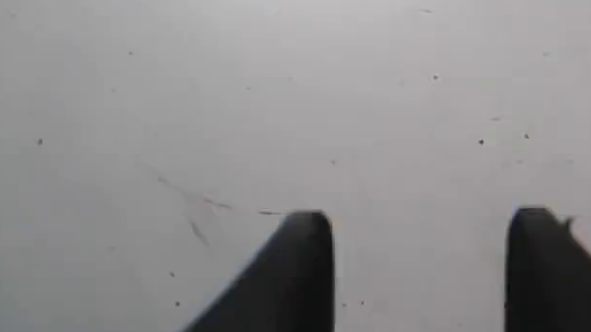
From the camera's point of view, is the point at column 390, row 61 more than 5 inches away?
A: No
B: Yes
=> B
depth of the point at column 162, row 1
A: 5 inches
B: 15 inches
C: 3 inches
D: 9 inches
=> D
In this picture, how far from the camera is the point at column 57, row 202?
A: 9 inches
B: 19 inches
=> A
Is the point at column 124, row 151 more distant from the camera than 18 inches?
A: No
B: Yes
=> A
